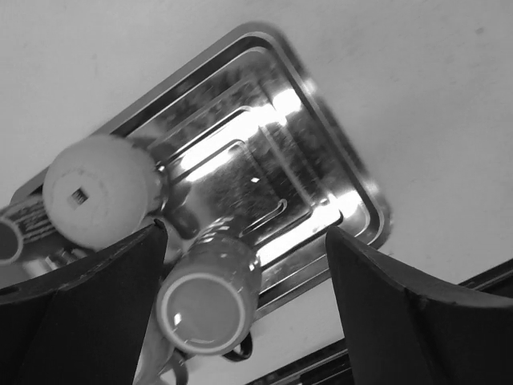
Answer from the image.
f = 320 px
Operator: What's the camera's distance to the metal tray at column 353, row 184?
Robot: 32.1 centimeters
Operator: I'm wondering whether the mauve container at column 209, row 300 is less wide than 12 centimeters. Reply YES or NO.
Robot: YES
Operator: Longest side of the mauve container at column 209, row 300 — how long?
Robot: 11.8 centimeters
